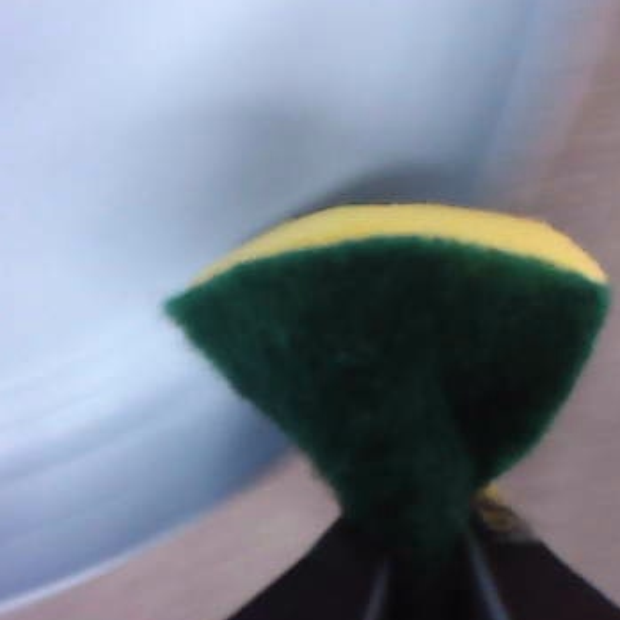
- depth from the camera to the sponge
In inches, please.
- 4.0 inches, roughly.
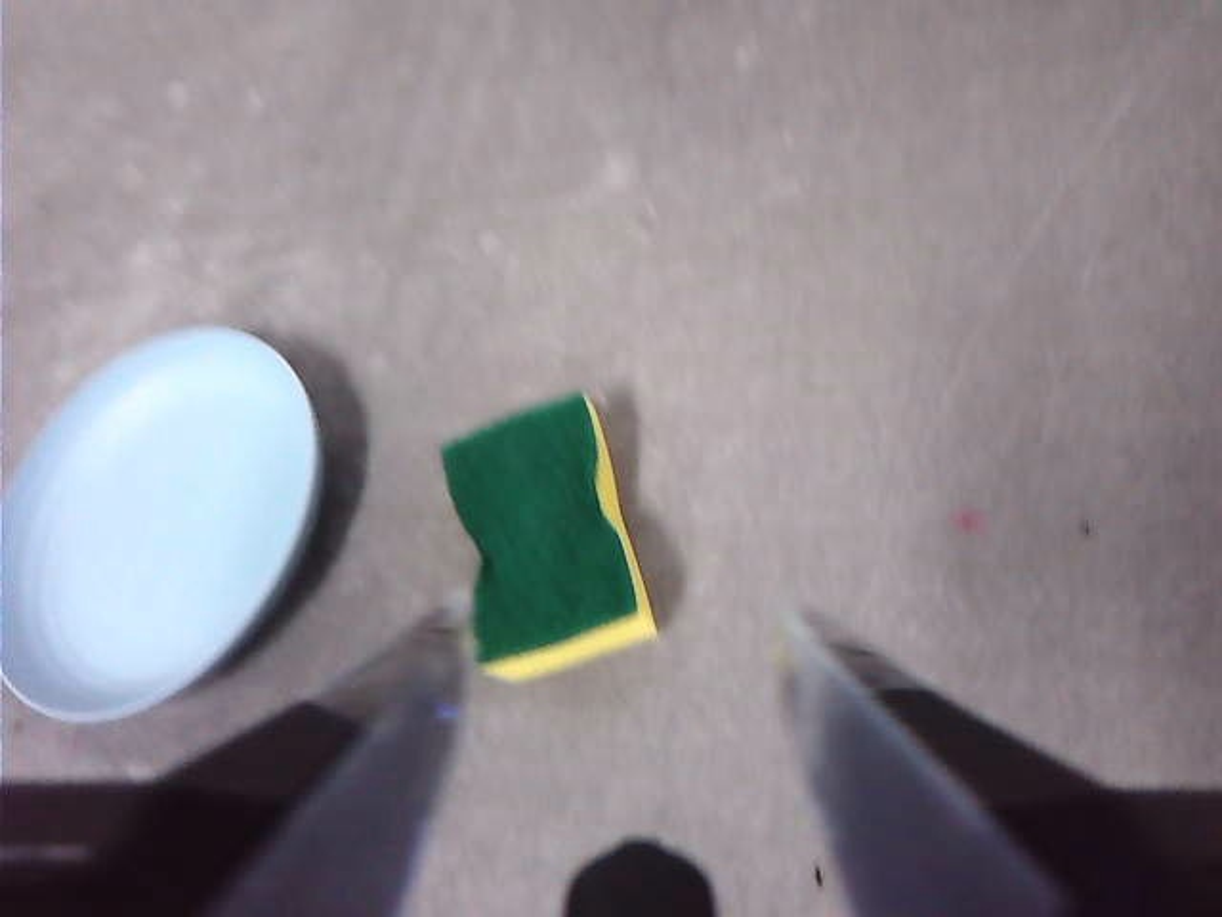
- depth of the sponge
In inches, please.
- 12.5 inches, roughly.
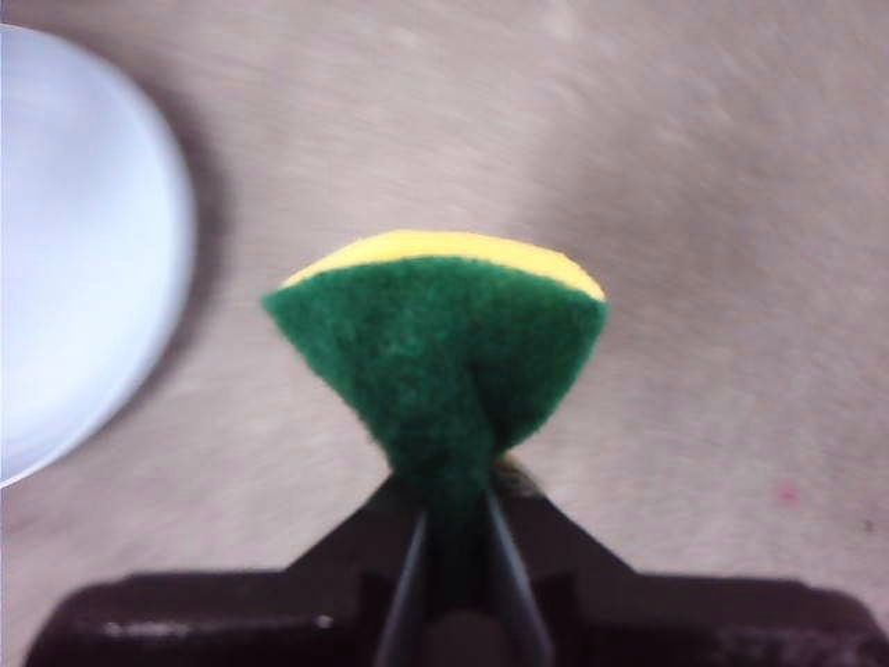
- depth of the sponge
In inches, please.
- 3.9 inches, roughly.
